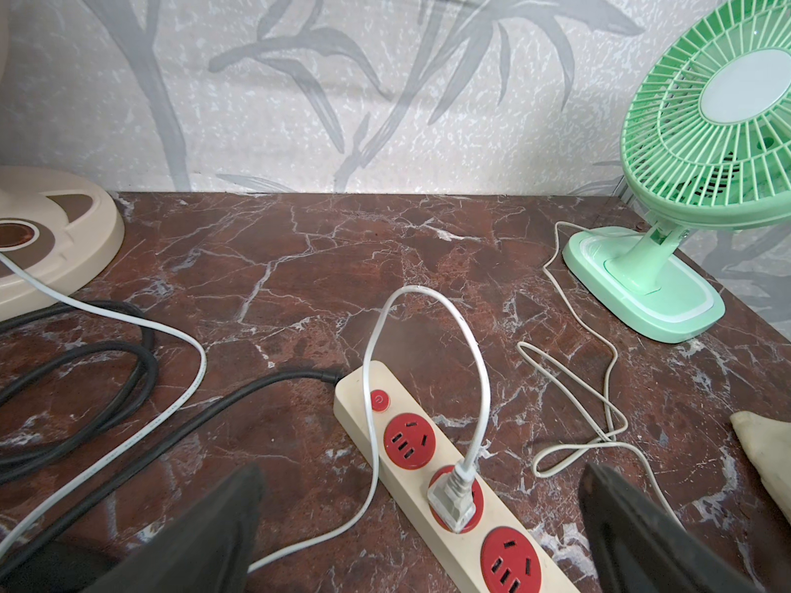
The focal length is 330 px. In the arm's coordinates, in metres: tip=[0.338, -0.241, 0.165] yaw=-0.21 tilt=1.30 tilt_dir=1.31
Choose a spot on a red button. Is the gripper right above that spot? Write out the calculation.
Red button: at (379, 401)
Spot straight below the gripper: (368, 587)
Gap right in the picture: about -0.006 m, ignoring height (the point only appears right of the landing spot because of the viewpoint)
Gap up in the picture: about 0.097 m
Picture right, in the arm's axes = (cos(yaw), sin(yaw)) = (cos(-0.21), sin(-0.21)) = (0.978, -0.208)
Picture up, in the arm's axes = (-sin(yaw), cos(yaw)) = (0.208, 0.978)
Move = gap right * picture right + gap up * picture up = -0.006 * (0.978, -0.208) + 0.097 * (0.208, 0.978) = (0.014, 0.096) m
Target = tip + move = (0.338, -0.241) + (0.014, 0.096) = (0.352, -0.145) m
Distance to move = sqrt(0.014^2 + 0.096^2) = 0.097 m
Lined up (within 0.02 m)? 0.097 >= 0.02, so no
